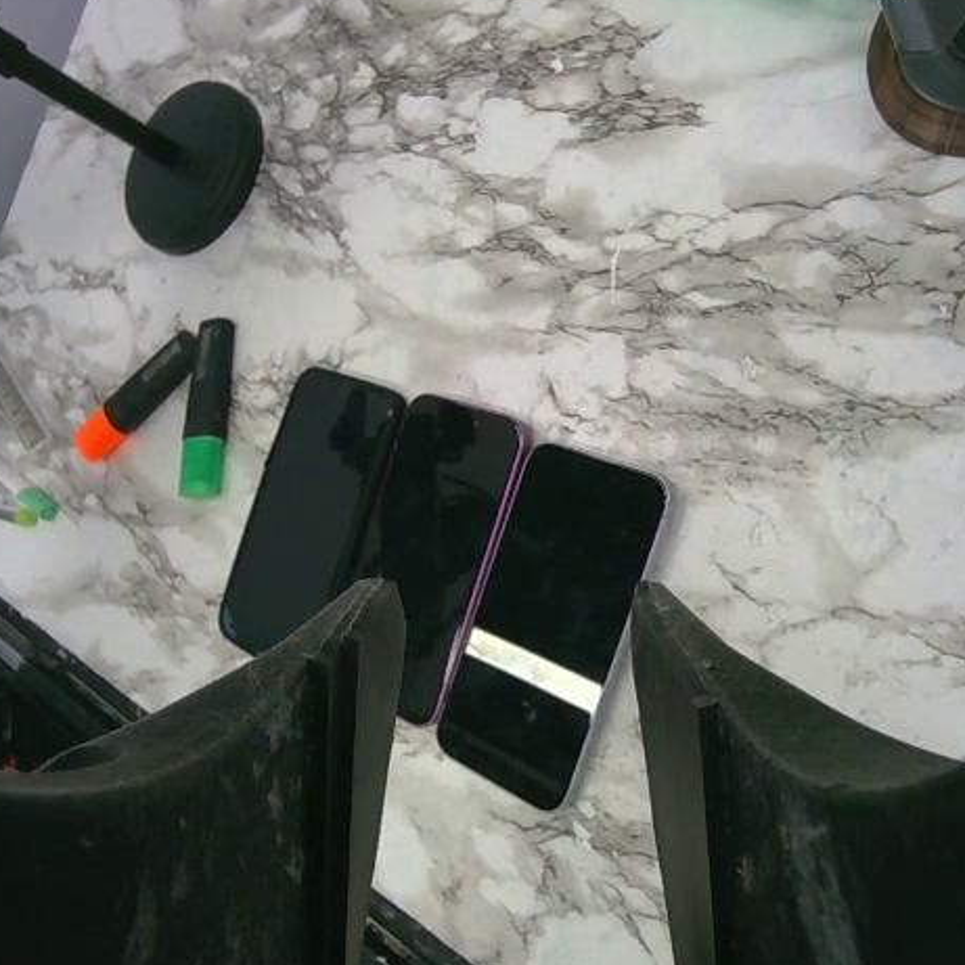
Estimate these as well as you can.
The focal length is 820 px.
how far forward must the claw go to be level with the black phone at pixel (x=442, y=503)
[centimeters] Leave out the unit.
16.1
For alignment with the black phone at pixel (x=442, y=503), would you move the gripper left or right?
left
